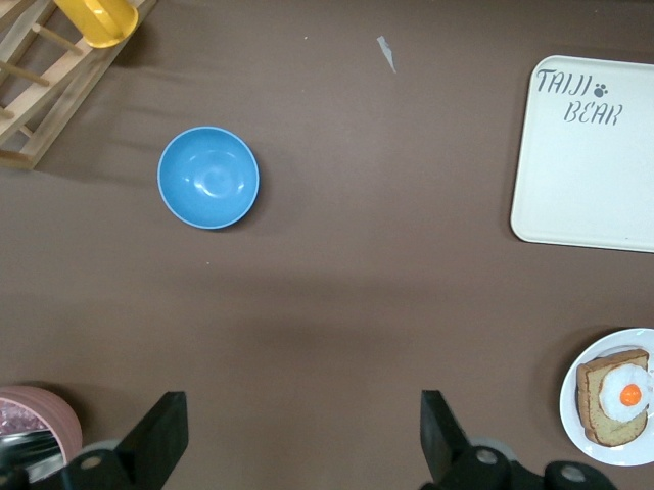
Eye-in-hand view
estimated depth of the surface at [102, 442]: 627 millimetres
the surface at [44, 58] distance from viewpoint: 554 millimetres
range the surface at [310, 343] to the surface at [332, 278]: 108 millimetres
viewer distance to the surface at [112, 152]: 570 millimetres
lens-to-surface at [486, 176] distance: 583 millimetres
